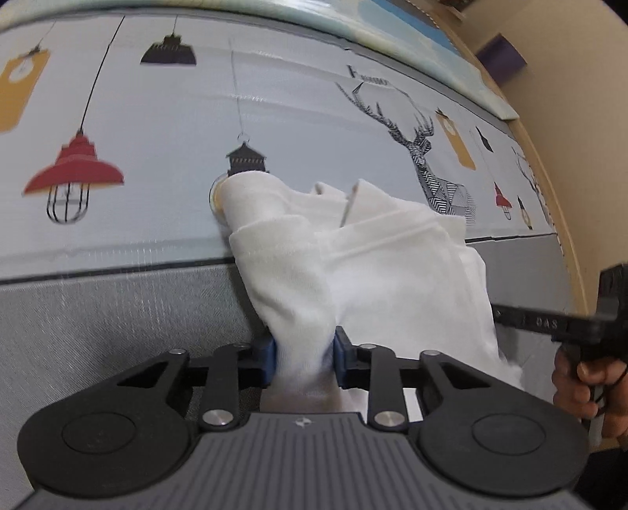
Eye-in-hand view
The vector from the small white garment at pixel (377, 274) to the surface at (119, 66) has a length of 286 mm.
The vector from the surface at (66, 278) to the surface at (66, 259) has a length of 12 mm.
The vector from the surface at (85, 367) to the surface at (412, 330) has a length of 209 mm.
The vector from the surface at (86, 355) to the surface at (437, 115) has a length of 547 mm.
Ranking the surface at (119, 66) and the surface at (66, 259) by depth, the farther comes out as the surface at (119, 66).
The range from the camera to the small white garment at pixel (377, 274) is 191 mm.
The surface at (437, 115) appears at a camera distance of 418 mm.
